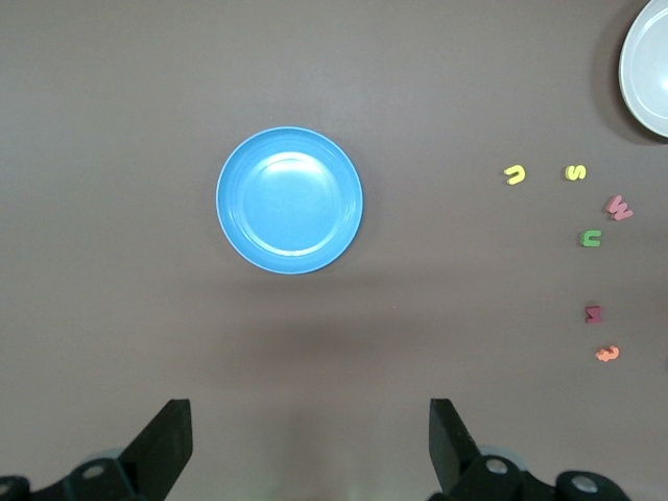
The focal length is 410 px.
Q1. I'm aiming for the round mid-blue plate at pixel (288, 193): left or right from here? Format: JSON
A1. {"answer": "left"}

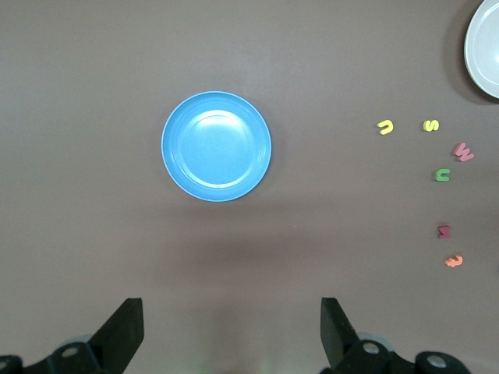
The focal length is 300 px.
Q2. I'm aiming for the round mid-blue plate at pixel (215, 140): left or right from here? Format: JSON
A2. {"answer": "left"}

